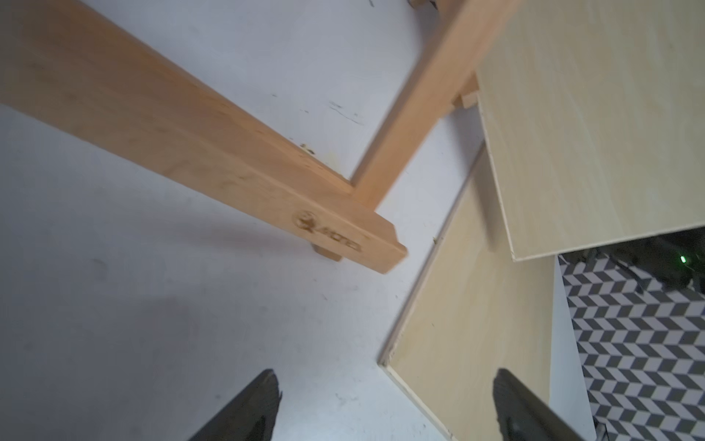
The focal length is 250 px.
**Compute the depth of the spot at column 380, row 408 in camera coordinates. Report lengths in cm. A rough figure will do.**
Close to 18 centimetres.

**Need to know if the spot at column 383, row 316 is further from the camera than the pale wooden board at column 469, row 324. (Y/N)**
N

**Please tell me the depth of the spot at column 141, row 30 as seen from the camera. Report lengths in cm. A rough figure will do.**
The camera is 13 centimetres from the spot at column 141, row 30.

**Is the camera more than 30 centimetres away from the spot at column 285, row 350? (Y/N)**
N

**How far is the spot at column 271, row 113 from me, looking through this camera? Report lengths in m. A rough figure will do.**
That's 0.17 metres.

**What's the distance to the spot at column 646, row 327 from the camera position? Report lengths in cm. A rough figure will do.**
Somewhere near 53 centimetres.

